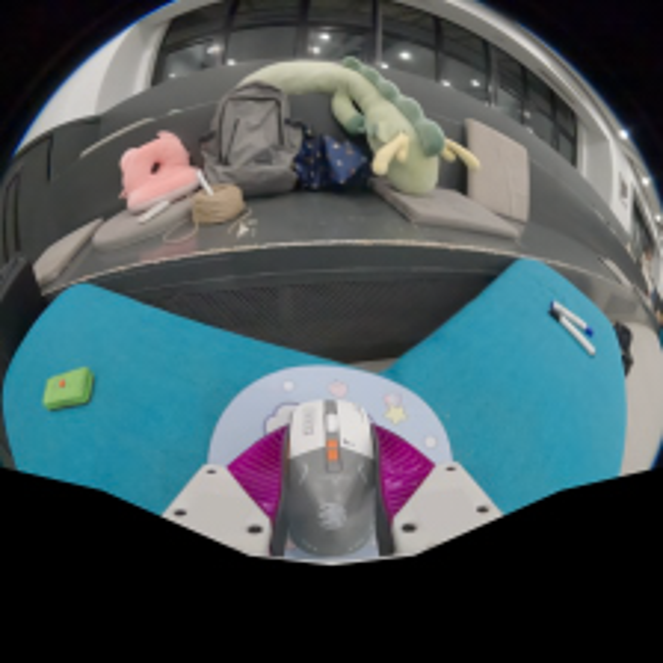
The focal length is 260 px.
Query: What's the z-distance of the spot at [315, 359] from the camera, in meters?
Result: 0.279 m
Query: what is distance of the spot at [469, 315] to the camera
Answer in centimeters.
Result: 34.7 cm
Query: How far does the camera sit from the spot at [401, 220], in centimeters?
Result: 64.3 cm
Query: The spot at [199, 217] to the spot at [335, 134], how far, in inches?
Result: 23.6 in
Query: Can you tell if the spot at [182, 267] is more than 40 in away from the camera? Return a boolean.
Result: False
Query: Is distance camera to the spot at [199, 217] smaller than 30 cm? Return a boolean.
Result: False
